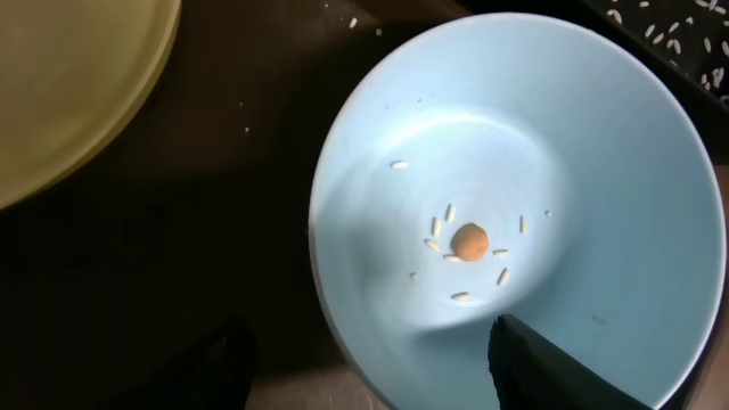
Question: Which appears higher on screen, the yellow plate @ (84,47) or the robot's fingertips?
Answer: The yellow plate @ (84,47) is higher in the image.

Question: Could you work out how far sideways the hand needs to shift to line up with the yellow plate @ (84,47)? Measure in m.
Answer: About 0.097 meters to the left.

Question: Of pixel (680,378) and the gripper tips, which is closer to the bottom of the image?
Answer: Pixel (680,378) is nearer the bottom of the image than the gripper tips.

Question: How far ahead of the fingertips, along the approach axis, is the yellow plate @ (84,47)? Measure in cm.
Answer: It's 6.7 centimeters.

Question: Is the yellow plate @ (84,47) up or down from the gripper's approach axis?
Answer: It's up in the gripper's frame.

